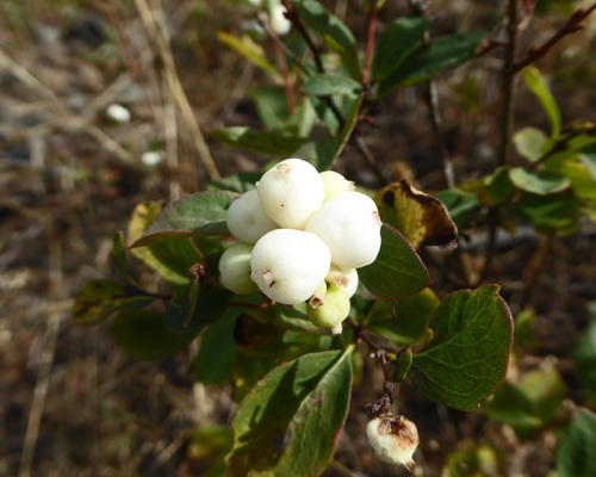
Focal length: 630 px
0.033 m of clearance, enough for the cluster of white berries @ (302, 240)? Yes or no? Yes
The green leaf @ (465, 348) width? 0.013 m, roughly.
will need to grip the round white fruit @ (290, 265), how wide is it 0.011 m wide.
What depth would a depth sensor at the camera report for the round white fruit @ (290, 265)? It's about 0.084 m away.
